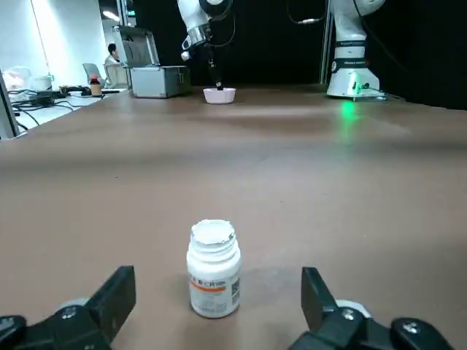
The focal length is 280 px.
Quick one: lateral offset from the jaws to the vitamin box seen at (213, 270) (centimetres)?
Left by 0.4 centimetres
